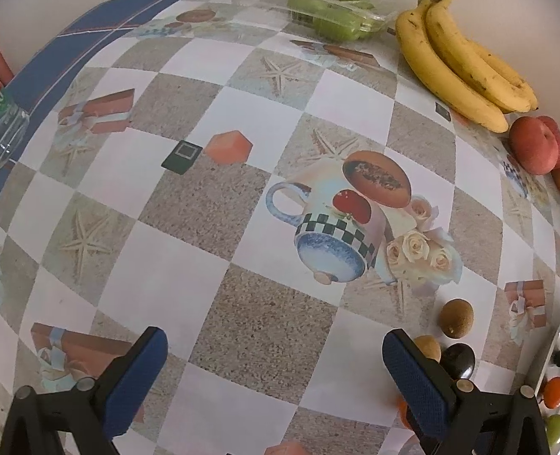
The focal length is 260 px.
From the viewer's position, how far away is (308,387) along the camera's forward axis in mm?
123

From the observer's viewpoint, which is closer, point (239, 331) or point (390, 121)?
point (239, 331)

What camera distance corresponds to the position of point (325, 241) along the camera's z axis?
15.1cm

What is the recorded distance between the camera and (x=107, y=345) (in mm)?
117

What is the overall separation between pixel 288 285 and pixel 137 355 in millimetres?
87

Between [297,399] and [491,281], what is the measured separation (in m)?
0.17

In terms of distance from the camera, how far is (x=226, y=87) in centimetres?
18.2

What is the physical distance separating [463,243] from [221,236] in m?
0.17

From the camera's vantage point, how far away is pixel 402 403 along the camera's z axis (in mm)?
119

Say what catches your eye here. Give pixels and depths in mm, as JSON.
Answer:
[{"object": "brown fruits", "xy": [456, 317], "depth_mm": 124}]

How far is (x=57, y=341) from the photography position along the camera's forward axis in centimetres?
11.1

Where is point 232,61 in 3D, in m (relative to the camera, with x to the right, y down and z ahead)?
(-0.040, -0.146, 0.192)

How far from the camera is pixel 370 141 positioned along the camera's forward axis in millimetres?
178

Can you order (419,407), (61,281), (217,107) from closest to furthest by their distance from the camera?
(419,407) < (61,281) < (217,107)

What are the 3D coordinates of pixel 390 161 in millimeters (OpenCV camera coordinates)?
(81, -49, 174)

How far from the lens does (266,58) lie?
197mm

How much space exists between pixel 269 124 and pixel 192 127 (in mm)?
55

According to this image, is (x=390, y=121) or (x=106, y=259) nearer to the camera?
(x=106, y=259)
